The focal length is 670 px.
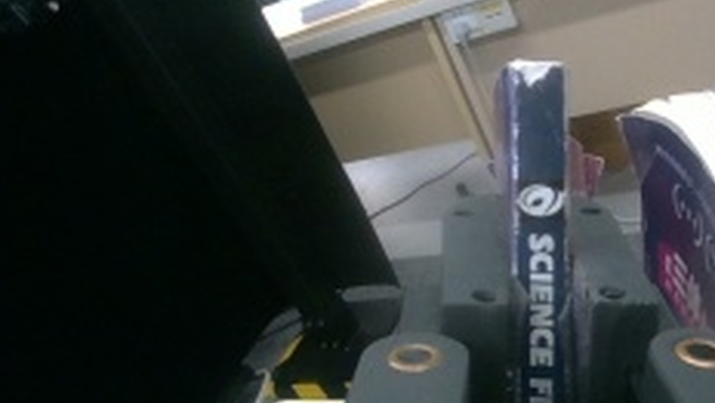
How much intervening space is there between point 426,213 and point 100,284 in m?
1.051

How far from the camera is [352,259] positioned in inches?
66.44

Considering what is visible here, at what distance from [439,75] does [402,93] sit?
12.2 cm

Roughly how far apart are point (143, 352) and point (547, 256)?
1543 mm

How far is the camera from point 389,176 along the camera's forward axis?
2.538 m

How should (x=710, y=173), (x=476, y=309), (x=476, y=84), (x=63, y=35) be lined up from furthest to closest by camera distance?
(x=476, y=84) > (x=63, y=35) > (x=710, y=173) > (x=476, y=309)

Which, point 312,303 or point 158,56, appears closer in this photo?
point 158,56

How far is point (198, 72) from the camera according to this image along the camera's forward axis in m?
1.513

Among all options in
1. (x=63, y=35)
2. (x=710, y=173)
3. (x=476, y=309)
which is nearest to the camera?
(x=476, y=309)

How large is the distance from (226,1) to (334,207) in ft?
1.673

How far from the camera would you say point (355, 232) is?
1626 millimetres

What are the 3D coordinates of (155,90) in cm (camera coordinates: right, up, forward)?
(-41.7, 23.4, 149.5)

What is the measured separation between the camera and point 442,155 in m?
2.499

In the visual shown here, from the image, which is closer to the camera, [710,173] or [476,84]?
[710,173]

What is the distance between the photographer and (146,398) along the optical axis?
1.507 m

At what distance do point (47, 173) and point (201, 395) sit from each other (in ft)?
2.003

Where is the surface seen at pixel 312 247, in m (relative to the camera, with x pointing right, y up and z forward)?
(-0.105, -0.115, 1.710)

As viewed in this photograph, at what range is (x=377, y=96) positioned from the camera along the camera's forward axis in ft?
5.853

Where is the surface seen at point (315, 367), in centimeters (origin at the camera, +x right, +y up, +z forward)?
(-10.0, -42.6, 175.0)

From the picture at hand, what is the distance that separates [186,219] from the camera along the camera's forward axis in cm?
165.2

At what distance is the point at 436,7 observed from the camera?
60.92 inches

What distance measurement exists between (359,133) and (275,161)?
370 millimetres

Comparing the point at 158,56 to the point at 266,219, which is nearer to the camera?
the point at 158,56
